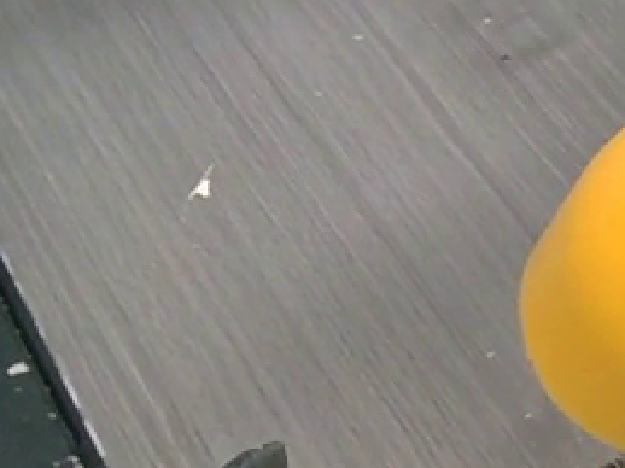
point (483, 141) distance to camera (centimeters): 55
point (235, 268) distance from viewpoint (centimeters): 51
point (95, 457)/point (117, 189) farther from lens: point (117, 189)
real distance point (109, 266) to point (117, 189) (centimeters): 4
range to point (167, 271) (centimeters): 51
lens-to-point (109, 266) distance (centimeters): 52
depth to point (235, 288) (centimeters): 51
